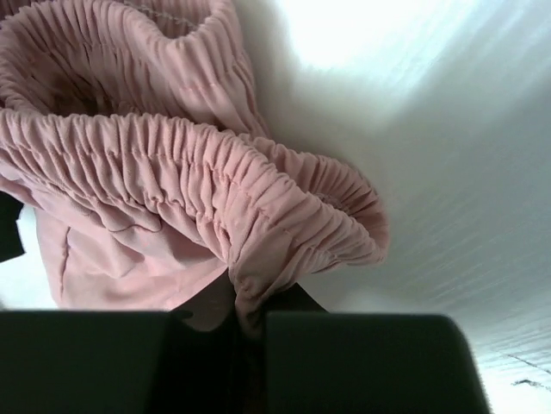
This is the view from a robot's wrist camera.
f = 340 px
Say the depth of the spot at pixel (526, 219).
approx. 85 millimeters
Which is the far one, the spot at pixel (63, 68) or the spot at pixel (50, 252)?
the spot at pixel (50, 252)
Roughly how far is the spot at pixel (480, 220) from the spot at pixel (63, 68) in the actual scene?
approx. 139 millimeters
How far away does the spot at pixel (390, 259) sit from the point where this was shot?
approx. 115 millimeters
Tell me the distance from the camera to the spot at pixel (173, 181).
approx. 109 millimeters
Estimate the real-world distance between the spot at pixel (390, 259) and the spot at pixel (530, 228).
approx. 41 millimeters
